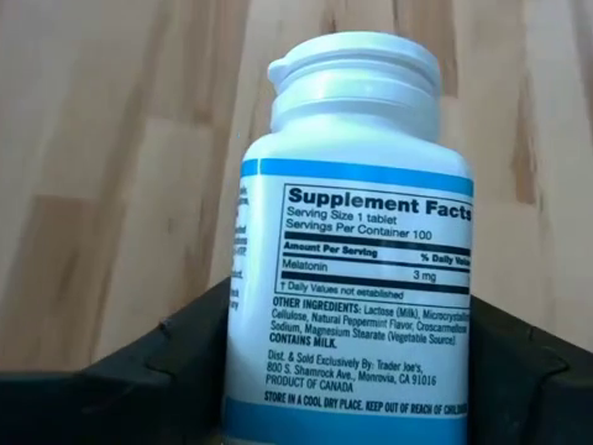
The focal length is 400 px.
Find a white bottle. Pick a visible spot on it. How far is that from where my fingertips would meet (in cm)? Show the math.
Where the fingertips would meet: at (338, 295), depth ≈ 11.0 cm
White bottle: at (350, 322), depth ≈ 6.6 cm
Forward = object depth - fingertip depth = 6.6 - 11.0 = -4.4 cm
Right of the fingertips ≈ -0.2 cm
Down from the fingertips ≈ -0.3 cm
Distance = sqrt(forward^2 + right^2 + down^2) = sqrt((-4.4)^2 + (-0.2)^2 + (-0.3)^2) = 4.4 cm
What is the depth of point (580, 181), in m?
0.23
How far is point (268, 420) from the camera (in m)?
0.07
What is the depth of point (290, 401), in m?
0.07
